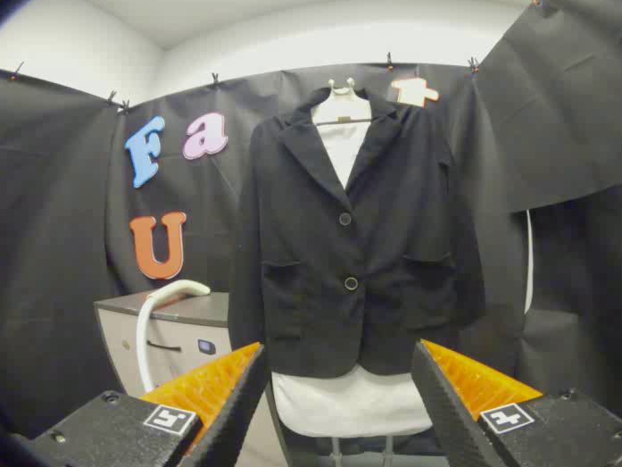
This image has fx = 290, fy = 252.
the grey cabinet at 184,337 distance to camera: 54.5 centimetres
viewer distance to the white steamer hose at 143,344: 49.4 centimetres
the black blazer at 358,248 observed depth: 48.8 centimetres
